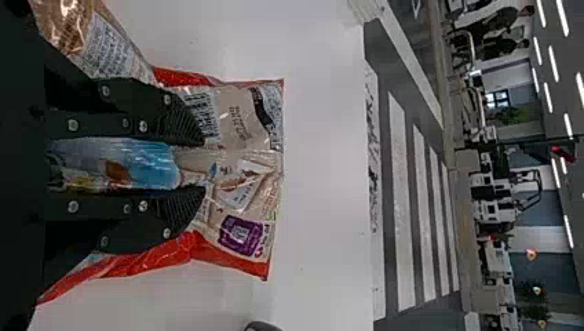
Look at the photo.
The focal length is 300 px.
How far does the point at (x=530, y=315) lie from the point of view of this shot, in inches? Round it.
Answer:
423 inches.
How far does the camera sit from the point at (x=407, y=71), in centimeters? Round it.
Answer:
422 centimeters.
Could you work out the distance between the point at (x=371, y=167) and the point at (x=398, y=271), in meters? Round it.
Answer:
1.06 meters.
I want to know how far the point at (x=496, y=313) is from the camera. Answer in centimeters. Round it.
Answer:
508 centimeters.
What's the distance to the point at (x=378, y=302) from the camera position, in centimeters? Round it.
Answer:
233 centimeters.
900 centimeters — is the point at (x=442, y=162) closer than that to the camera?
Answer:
Yes.
